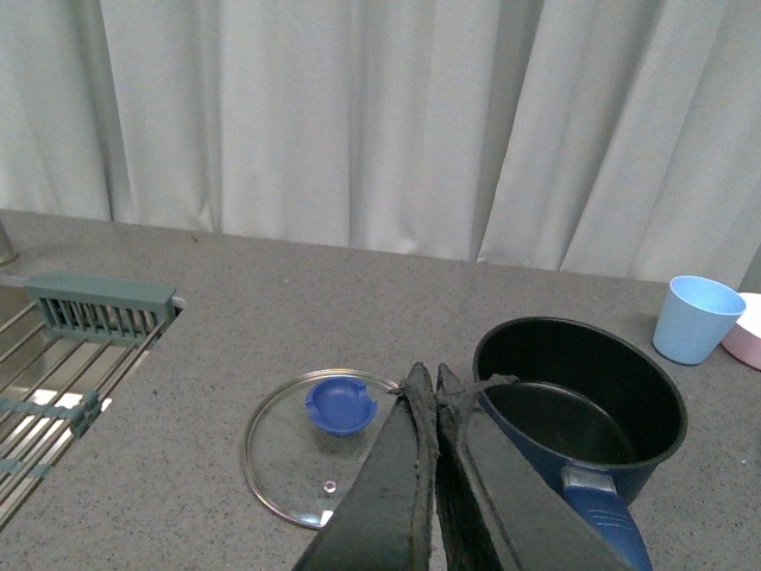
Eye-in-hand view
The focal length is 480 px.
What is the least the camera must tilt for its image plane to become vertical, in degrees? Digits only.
33
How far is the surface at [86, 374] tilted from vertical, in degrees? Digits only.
85
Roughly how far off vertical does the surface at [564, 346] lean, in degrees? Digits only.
1
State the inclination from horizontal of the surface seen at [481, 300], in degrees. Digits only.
0
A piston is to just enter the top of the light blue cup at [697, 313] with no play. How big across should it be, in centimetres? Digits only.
6.8
